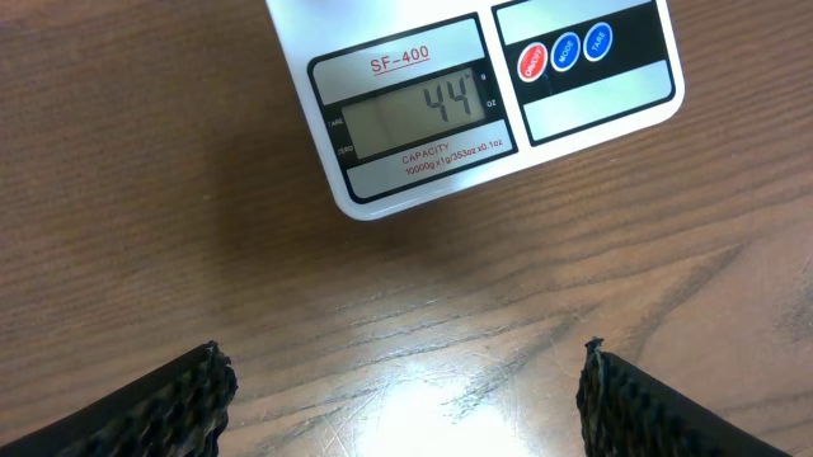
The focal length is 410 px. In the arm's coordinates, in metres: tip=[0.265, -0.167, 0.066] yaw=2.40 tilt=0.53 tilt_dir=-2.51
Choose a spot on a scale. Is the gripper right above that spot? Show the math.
Scale: at (455, 90)
Spot straight below the gripper: (386, 324)
Error right in the image ≈ 0.024 m
Error up in the image ≈ 0.090 m
Image right, in the arm's axes = (cos(yaw), sin(yaw)) = (cos(2.40), sin(2.40)) = (-0.737, 0.675)
Image up, in the arm's axes = (-sin(yaw), cos(yaw)) = (-0.675, -0.737)
Move = error right × image right + error up × image up = 0.024 × (-0.737, 0.675) + 0.090 × (-0.675, -0.737) = (-0.078, -0.050) m
New position = tip + move = (0.265, -0.167) + (-0.078, -0.050) = (0.187, -0.217) m
Length of the move = √((-0.078)² + (-0.050)²) = 0.093 m
Lined up (within 0.02 m)? 0.093 ≥ 0.02, so no
